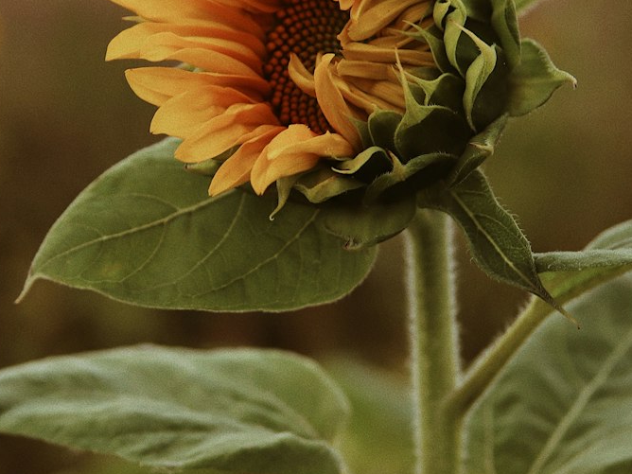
What is the depth value of the yellow sunflower at <324, 35> (cm)? Number only.
52.2
What's the depth to the sunflower center disc at <305, 43> (cm)? Number only.
52.1
What's the distance between the yellow sunflower at <324, 35> and the green sepal at <489, 233> (cm)? Number only.
8.2
